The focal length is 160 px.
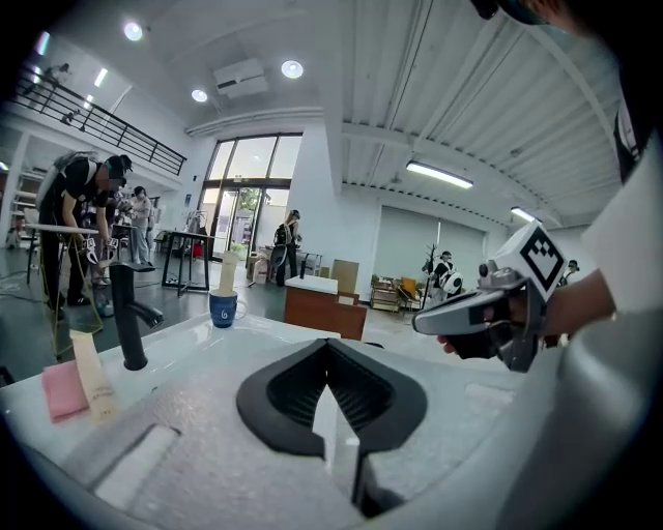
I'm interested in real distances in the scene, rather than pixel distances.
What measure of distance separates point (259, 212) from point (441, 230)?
5032 millimetres

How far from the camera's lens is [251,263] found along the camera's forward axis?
3.22m

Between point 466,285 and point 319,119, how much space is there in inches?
244.96

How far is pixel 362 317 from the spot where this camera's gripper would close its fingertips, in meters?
1.13

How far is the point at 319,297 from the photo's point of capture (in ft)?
3.83

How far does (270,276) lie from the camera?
3.29m

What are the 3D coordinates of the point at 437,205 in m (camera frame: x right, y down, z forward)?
(2.848, -1.508, 3.500)

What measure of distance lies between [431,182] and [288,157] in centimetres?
385.1

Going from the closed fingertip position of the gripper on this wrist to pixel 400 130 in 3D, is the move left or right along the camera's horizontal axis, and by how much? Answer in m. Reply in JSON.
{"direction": "right", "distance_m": 0.963}

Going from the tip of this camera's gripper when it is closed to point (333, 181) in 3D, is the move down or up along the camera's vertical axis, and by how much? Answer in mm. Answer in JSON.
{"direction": "up", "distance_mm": 1786}

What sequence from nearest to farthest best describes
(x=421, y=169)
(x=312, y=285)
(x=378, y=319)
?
(x=312, y=285)
(x=421, y=169)
(x=378, y=319)

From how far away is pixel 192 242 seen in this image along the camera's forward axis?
71.93 inches

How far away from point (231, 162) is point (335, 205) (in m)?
3.93

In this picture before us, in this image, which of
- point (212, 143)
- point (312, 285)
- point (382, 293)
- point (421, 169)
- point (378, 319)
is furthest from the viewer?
point (212, 143)

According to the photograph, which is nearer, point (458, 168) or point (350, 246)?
point (458, 168)

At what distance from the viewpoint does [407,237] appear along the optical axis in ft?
11.98

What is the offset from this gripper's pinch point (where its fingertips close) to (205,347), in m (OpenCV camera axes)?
(-0.273, 0.129, 0.150)

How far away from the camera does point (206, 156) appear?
3974mm

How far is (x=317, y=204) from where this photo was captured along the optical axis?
3.67 m

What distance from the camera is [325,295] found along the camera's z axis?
45.78 inches

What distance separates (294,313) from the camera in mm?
1188

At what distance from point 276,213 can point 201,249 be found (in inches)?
100.65

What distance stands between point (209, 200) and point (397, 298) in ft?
20.32

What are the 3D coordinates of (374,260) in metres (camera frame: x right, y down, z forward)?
(1.086, -0.058, 3.666)

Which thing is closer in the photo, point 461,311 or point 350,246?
point 461,311

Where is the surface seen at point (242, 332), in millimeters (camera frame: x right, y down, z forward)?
(-225, 184, 360)

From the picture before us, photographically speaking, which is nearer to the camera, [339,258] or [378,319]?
[378,319]
